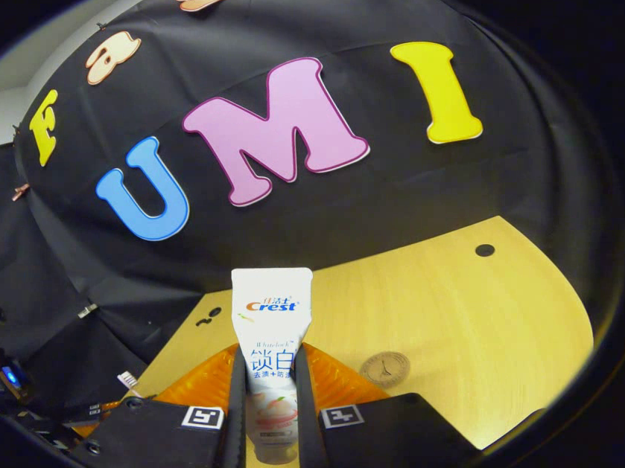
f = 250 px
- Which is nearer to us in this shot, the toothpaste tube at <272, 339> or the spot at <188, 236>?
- the toothpaste tube at <272, 339>
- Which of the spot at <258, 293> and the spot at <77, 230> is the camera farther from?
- the spot at <77, 230>
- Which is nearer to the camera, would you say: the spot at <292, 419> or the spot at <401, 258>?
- the spot at <292, 419>
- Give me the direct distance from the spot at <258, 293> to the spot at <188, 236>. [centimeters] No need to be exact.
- roughly 66 centimetres
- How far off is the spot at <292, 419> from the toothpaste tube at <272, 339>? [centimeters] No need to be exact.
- roughly 5 centimetres
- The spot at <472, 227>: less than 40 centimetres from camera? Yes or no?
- no
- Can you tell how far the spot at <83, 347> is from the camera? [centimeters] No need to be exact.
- roughly 53 centimetres
